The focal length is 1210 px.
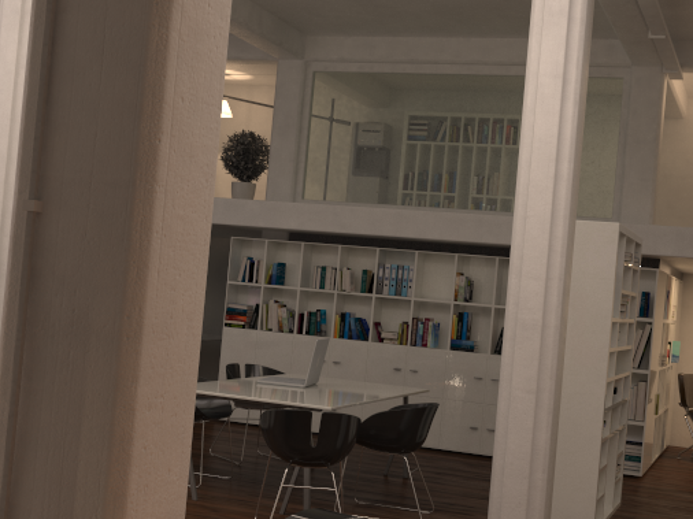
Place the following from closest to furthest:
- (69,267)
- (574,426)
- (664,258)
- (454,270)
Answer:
(69,267), (574,426), (664,258), (454,270)

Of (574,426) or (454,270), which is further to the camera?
(454,270)

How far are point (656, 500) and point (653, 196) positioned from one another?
3.98 meters

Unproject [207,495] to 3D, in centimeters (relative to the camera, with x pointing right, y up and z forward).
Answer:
(-123, -209, 1074)

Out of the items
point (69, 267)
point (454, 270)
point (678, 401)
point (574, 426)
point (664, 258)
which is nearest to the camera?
point (69, 267)

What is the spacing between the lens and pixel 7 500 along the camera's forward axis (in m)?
3.02

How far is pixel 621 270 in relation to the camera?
11068mm

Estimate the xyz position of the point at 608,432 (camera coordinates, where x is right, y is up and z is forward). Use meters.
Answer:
(2.37, -1.56, 11.03)

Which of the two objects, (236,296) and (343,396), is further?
(236,296)

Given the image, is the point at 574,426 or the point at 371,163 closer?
the point at 574,426

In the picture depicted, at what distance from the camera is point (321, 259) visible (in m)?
16.2

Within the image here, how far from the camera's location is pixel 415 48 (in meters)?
16.1

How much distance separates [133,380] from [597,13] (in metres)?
11.9

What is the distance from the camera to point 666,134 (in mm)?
18851

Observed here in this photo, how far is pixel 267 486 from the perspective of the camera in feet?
37.6

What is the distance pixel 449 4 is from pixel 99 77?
11563mm

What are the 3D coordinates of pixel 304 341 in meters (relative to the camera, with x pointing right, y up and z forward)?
(-0.55, -1.08, 15.88)

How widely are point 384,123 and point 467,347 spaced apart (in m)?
3.30

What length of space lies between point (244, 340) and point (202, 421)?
4902 millimetres

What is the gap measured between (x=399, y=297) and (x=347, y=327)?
814 mm

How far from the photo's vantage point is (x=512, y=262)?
29.8ft

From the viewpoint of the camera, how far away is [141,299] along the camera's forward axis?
2.98 meters

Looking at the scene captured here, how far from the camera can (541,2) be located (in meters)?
9.12
